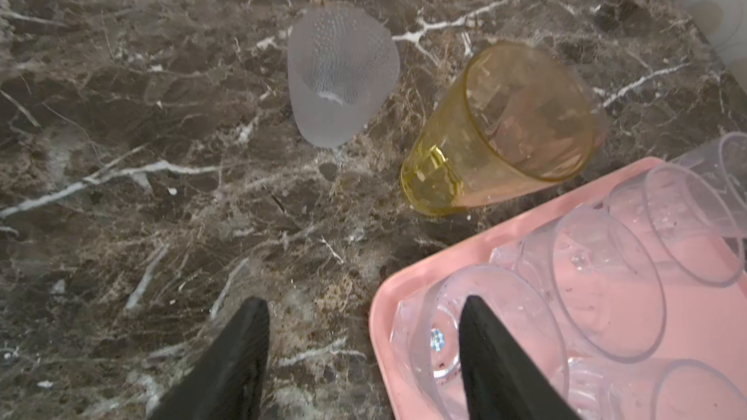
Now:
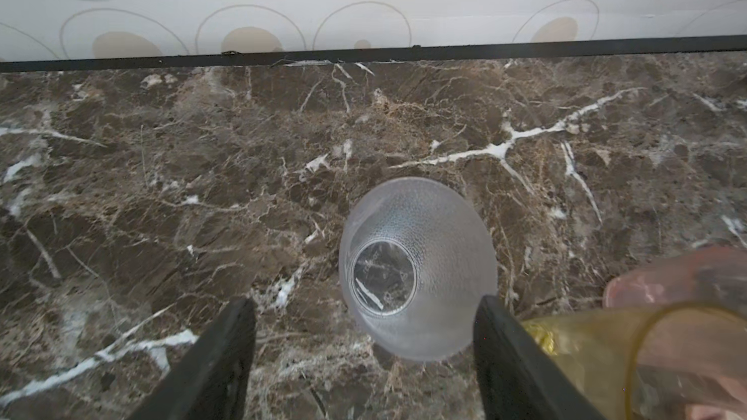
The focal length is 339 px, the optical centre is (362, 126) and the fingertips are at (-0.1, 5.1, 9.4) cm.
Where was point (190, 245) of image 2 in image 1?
[159, 101]
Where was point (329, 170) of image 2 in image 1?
[276, 48]
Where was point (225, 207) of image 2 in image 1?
[187, 73]
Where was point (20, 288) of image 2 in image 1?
[2, 134]
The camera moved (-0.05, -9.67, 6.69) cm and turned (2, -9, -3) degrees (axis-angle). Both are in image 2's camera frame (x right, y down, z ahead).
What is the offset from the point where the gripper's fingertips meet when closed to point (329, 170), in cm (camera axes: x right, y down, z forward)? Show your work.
In image 1: (276, 48)
Lens distortion: small, but non-square pixels can throw off triangulation
Depth by eye ≈ 27.7 cm
Right of the camera ≈ -2.7 cm
Down from the camera ≈ 3.4 cm
Offset = (right, down, depth) - fingertips = (-2.7, 3.4, 27.7) - (-0.1, 5.1, 9.4) = (-2.6, -1.7, 18.3) cm
If I closed now, would that point be between the fingertips? no
